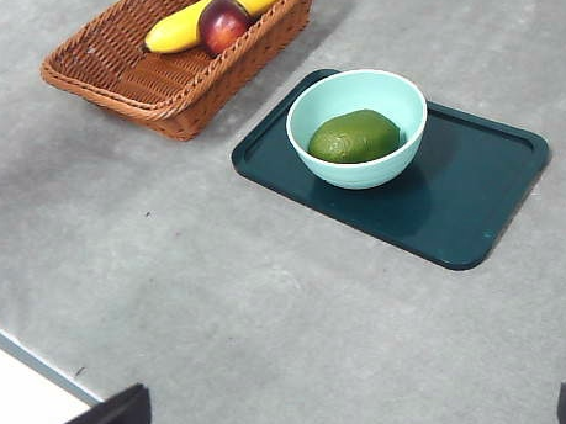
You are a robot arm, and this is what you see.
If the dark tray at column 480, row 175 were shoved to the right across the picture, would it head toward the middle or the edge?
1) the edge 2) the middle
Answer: 1
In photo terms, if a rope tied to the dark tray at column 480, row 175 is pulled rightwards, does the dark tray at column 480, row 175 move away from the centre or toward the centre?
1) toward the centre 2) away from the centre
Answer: 2
